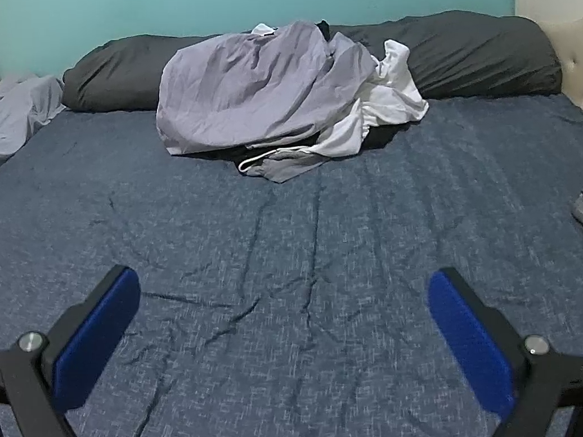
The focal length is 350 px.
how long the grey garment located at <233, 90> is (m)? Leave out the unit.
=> 0.575
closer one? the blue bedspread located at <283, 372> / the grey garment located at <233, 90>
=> blue bedspread
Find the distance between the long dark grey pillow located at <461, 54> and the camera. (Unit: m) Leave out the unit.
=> 0.896
